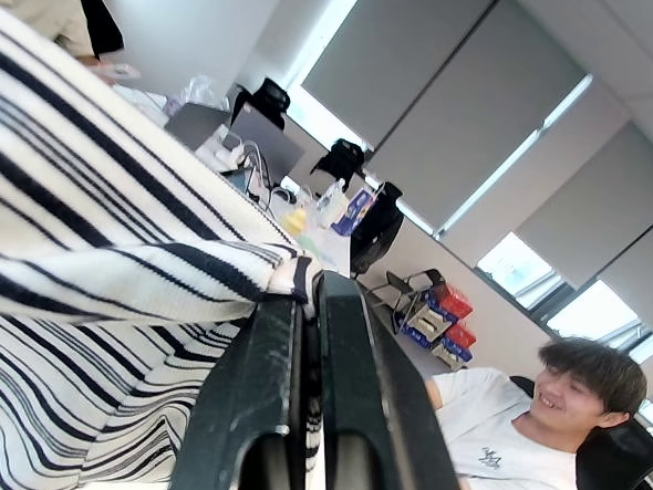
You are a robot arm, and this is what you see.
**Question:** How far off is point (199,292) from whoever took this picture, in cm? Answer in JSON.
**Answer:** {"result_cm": 7.3}

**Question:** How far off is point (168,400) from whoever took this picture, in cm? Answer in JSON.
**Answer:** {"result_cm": 10.7}

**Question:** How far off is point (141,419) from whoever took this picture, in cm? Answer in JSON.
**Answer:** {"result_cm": 11.1}

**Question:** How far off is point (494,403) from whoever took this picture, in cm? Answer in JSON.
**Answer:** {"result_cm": 87.5}

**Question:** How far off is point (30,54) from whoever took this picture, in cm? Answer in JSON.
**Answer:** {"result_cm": 7.9}

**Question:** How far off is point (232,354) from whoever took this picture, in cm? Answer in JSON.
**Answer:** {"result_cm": 6.3}

